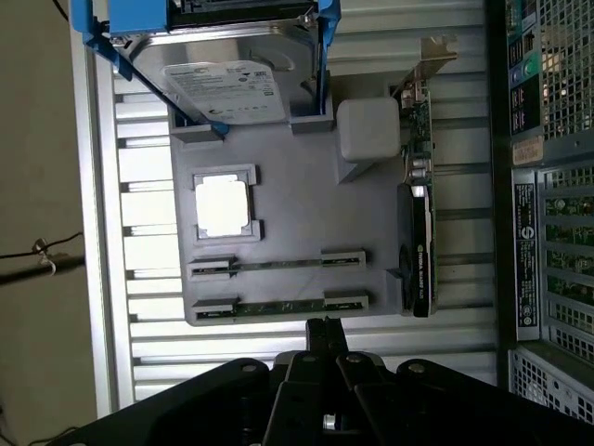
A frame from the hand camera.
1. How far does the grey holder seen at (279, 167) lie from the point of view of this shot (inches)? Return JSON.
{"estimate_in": 12.3}
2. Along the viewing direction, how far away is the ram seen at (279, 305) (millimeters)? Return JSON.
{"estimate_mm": 309}
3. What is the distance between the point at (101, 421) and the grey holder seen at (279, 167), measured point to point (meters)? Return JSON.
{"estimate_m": 0.255}
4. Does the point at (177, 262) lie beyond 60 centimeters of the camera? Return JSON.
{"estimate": false}
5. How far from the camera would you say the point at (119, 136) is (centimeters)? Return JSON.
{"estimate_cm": 32.7}
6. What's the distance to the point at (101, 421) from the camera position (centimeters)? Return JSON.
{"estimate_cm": 7.7}
